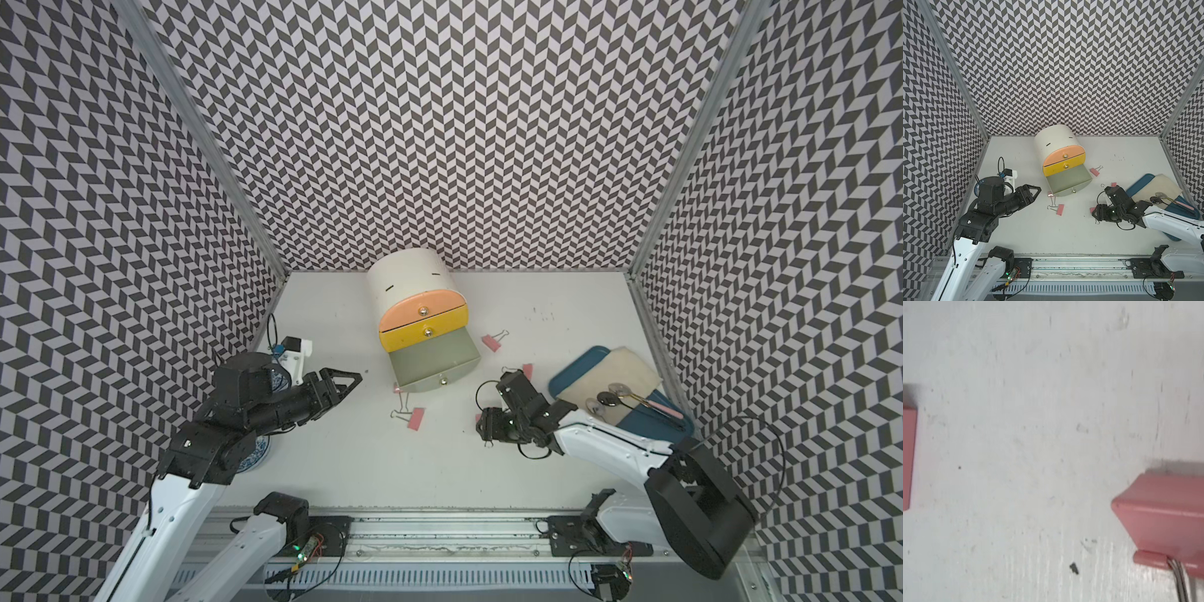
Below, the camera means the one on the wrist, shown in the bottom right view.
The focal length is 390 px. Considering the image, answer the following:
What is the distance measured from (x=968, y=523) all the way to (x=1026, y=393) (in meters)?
0.064

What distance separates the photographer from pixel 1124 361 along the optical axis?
0.401ft

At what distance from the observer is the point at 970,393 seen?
0.172m

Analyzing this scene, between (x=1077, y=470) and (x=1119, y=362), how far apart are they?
3.8 centimetres

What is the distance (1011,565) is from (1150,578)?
6.5 cm

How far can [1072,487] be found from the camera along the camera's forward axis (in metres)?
0.142

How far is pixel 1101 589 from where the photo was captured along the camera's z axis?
0.453 ft

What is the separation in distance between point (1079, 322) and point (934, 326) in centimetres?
7.7

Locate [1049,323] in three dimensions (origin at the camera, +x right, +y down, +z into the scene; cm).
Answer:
(0.0, -4.1, 14.1)

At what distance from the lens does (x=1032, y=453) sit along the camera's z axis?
15.3 centimetres

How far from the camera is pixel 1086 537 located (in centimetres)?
14.0

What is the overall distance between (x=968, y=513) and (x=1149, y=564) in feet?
0.307

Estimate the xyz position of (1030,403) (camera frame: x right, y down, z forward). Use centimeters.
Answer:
(-0.7, -1.6, 15.0)

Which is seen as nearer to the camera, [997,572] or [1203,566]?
[1203,566]

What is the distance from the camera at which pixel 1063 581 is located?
0.490 ft

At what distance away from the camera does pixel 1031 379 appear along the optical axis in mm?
149

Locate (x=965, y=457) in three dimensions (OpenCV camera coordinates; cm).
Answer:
(-3.6, 0.3, 17.9)

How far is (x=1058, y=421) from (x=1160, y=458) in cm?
4.1

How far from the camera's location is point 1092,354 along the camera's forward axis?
130 millimetres
